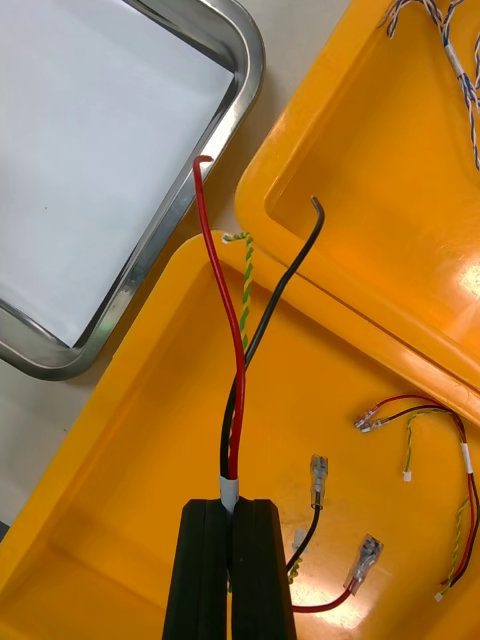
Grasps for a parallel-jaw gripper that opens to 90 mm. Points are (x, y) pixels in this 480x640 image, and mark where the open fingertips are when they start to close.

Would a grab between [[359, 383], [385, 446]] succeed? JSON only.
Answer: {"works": true}

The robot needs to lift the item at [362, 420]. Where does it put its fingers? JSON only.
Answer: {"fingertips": [[363, 397], [391, 431]]}

